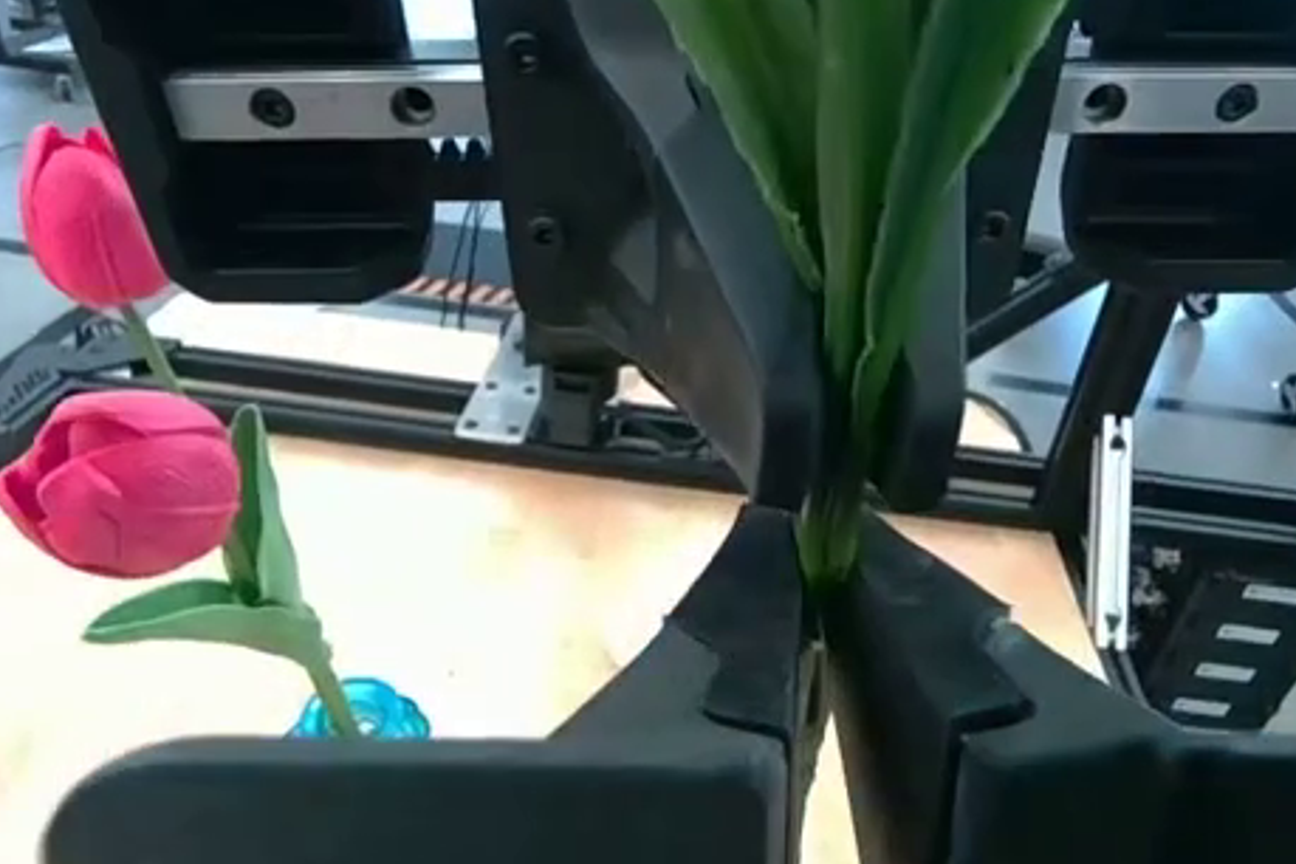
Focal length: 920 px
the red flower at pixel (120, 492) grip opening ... 3.8 centimeters
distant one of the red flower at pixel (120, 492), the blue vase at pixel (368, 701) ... the blue vase
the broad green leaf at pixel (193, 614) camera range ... 20.9 centimeters
